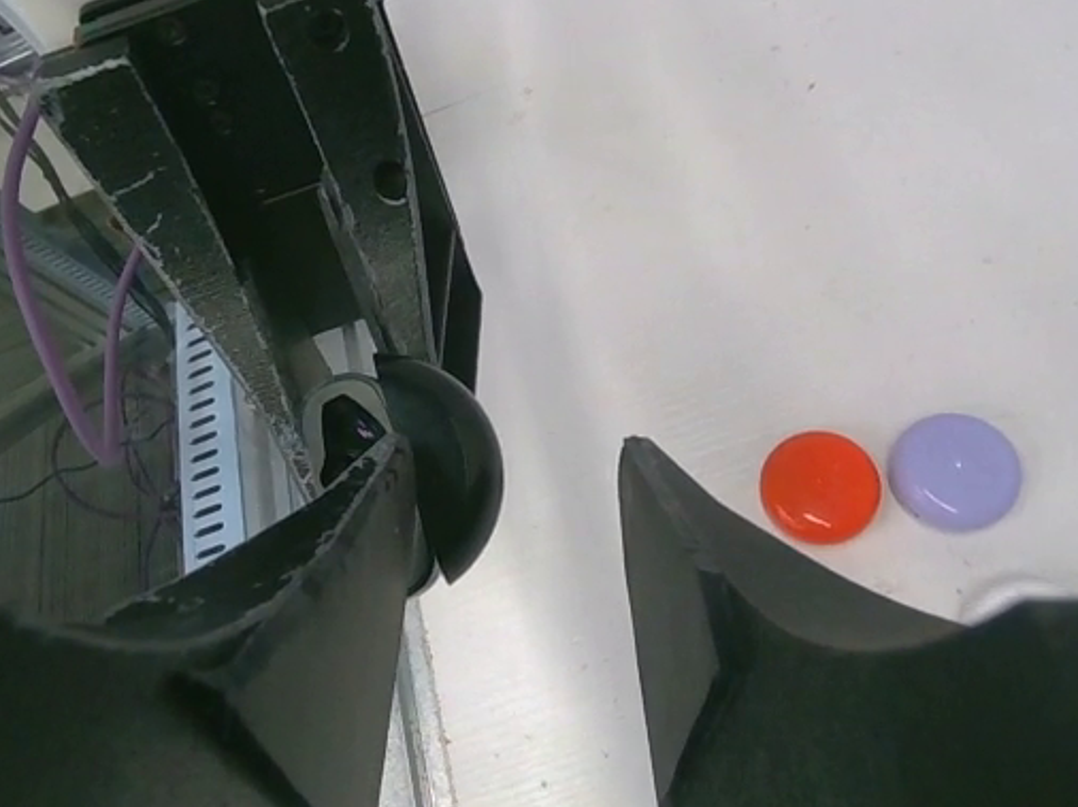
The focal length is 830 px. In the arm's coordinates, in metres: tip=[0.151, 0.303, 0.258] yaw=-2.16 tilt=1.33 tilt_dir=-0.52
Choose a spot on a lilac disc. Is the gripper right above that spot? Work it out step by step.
Lilac disc: pixel (953, 465)
Spot straight below the gripper: (673, 625)
Offset right in the image ≈ 0.120 m
Offset up in the image ≈ 0.056 m
Image right, in the arm's axes = (cos(yaw), sin(yaw)) = (cos(-2.16), sin(-2.16)) = (-0.556, -0.831)
Image up, in the arm's axes = (-sin(yaw), cos(yaw)) = (0.831, -0.556)
Move = offset right · image right + offset up · image up = 0.120 · (-0.556, -0.831) + 0.056 · (0.831, -0.556) = (-0.020, -0.131) m
Target = tip + move = (0.151, 0.303) + (-0.020, -0.131) = (0.131, 0.172) m
Distance to move = √((-0.020)² + (-0.131)²) = 0.133 m
Lined up (within 0.02 m)? 0.133 ≥ 0.02, so no
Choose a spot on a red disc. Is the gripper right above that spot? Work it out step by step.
Red disc: pixel (819, 482)
Spot straight below the gripper: (673, 625)
Offset right in the image ≈ 0.067 m
Offset up in the image ≈ 0.054 m
Image right, in the arm's axes = (cos(yaw), sin(yaw)) = (cos(-2.16), sin(-2.16)) = (-0.556, -0.831)
Image up, in the arm's axes = (-sin(yaw), cos(yaw)) = (0.831, -0.556)
Move = offset right · image right + offset up · image up = 0.067 · (-0.556, -0.831) + 0.054 · (0.831, -0.556) = (0.008, -0.086) m
Target = tip + move = (0.151, 0.303) + (0.008, -0.086) = (0.159, 0.217) m
Distance to move = √(0.008² + (-0.086)²) = 0.086 m
Lined up (within 0.02 m)? 0.086 ≥ 0.02, so no
